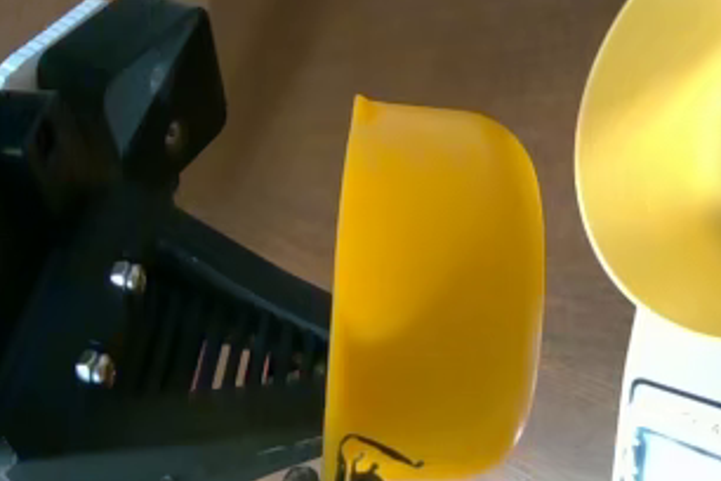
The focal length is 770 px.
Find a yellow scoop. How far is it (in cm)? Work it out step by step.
Position in the image: (434, 338)
Edge pixels: (426, 478), (449, 111)
Size in the image = sqrt((449 - 426)**2 + (478 - 111)**2) = 368 px
Actual size ~ 6.0 cm
Depth = focal length * actual size / size in the image = 770 * 6.0 / 368 = 12.6 cm
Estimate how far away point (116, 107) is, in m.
0.186
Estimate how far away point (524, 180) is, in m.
0.125
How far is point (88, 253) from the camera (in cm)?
15.2
